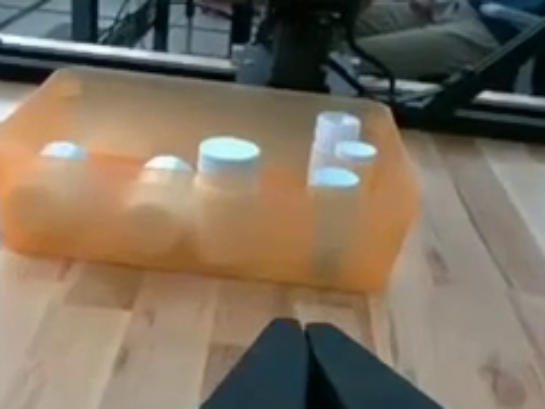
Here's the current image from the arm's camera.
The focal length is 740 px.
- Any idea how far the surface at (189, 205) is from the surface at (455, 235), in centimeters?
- 21.5 cm.
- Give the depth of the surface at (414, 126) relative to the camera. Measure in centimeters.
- 74.1 cm.
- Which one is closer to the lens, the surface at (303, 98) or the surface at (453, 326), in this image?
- The surface at (453, 326).
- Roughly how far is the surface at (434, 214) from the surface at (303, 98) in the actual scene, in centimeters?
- 13.4 cm.
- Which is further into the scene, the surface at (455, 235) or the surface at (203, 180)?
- The surface at (455, 235).
